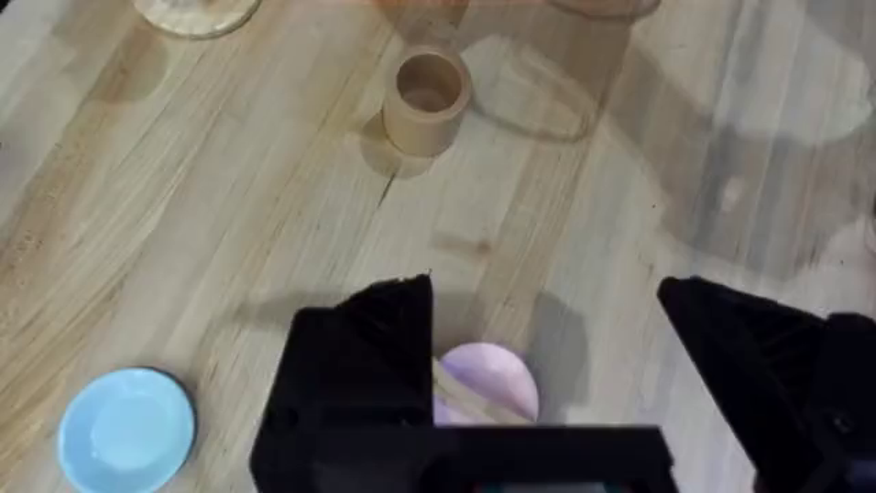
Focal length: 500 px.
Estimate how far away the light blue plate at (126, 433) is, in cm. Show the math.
Actual size ≈ 7.9 cm
Opposite edges: (59, 430), (193, 430)
Apparent size = 193 − 59 = 134 px
Depth = focal length × actual size ÷ apparent size = 500 × 7.9 ÷ 134 = 29.5 cm
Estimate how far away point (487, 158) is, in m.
0.387
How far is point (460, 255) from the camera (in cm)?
36.8
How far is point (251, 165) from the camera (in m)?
0.365
